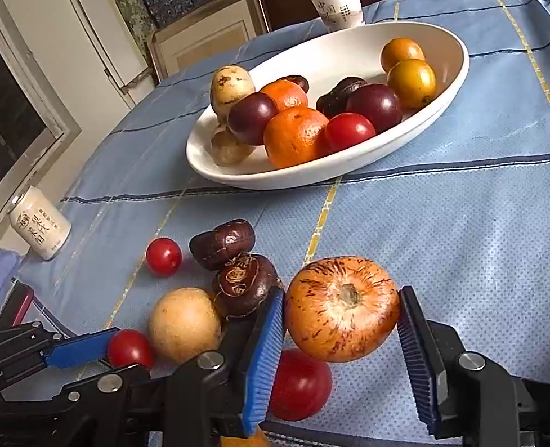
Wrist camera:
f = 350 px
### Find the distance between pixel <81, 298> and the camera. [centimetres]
29.9

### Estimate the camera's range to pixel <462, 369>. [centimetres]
6.8

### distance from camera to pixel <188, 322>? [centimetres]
17.7

